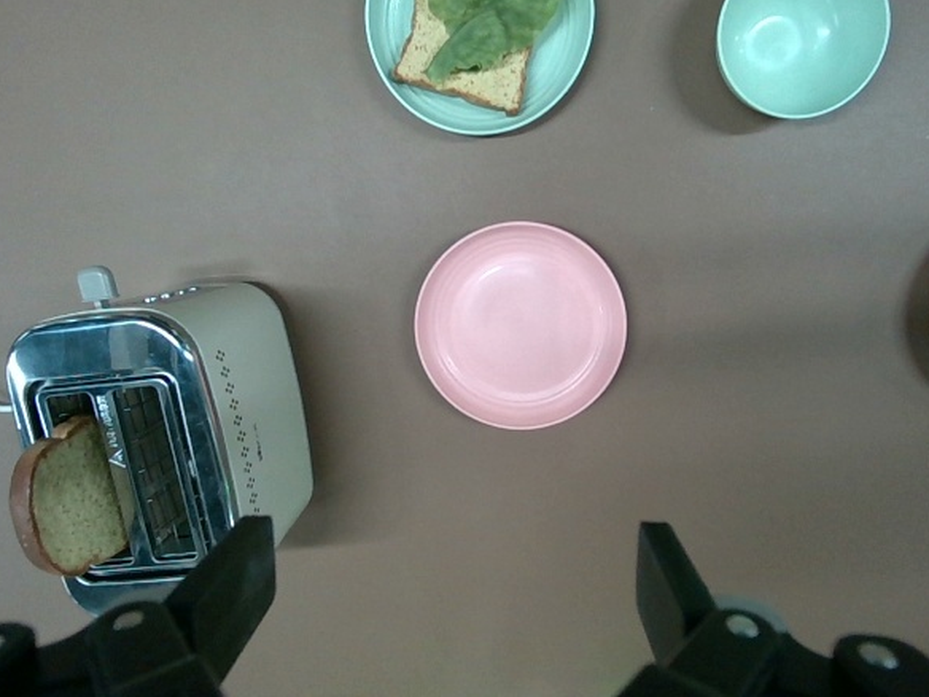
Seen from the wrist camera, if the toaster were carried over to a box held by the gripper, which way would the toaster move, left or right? Right.
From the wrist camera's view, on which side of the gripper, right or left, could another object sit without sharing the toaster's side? Right.
